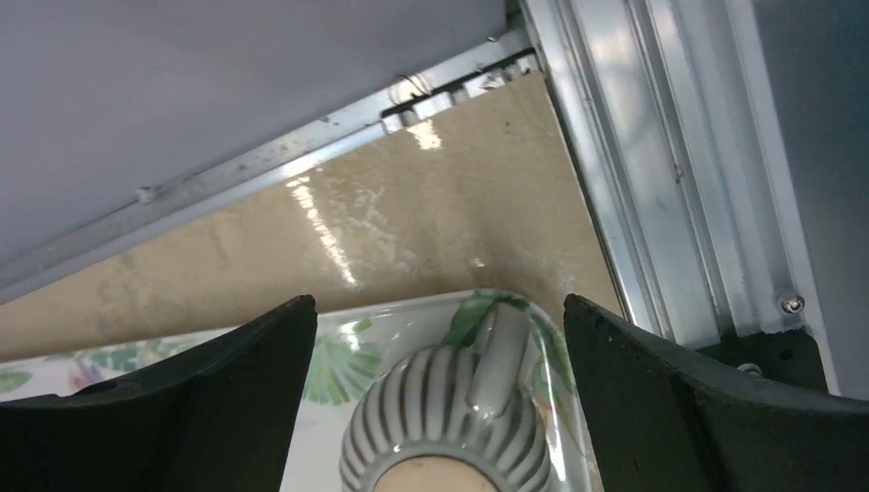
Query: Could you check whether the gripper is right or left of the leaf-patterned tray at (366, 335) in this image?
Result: right
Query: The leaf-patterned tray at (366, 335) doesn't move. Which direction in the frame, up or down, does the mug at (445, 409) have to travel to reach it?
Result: up
